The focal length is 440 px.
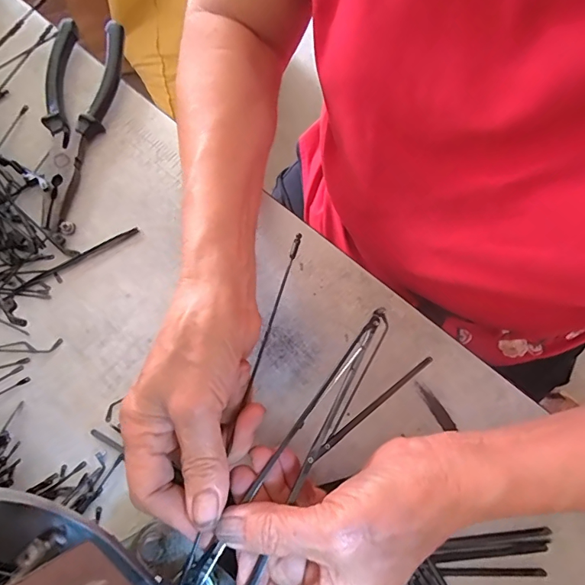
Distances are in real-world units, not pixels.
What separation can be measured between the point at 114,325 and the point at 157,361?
12.1 cm

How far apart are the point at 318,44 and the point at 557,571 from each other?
35.2 cm

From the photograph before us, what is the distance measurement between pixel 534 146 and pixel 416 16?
0.08 meters

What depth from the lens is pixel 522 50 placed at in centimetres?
19.3

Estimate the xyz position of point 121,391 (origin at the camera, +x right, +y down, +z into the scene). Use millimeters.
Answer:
(-119, 69, 303)

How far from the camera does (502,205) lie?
236mm

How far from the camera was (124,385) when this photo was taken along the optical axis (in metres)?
0.30

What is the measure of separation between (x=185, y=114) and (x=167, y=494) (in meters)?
0.22

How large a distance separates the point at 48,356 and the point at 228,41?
0.808 ft

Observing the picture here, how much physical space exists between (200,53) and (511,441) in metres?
0.30

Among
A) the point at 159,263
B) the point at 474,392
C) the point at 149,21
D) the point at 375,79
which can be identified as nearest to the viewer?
the point at 375,79

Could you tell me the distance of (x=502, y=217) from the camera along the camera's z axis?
23.9cm

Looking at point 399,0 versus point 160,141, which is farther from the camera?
point 160,141

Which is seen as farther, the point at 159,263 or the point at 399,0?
the point at 159,263

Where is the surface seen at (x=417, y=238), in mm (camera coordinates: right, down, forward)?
(84, -36, 293)

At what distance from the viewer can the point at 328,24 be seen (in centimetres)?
24.8

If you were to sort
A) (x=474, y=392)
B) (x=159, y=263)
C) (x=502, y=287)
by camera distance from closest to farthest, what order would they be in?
(x=502, y=287) → (x=474, y=392) → (x=159, y=263)

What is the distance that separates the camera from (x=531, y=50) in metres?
0.19

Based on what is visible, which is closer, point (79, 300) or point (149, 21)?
point (79, 300)

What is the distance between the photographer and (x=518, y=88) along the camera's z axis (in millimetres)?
201

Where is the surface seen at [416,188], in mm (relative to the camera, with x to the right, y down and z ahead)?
(75, -63, 264)

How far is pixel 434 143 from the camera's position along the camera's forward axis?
0.779 feet

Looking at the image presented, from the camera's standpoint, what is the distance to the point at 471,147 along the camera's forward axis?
8.99 inches
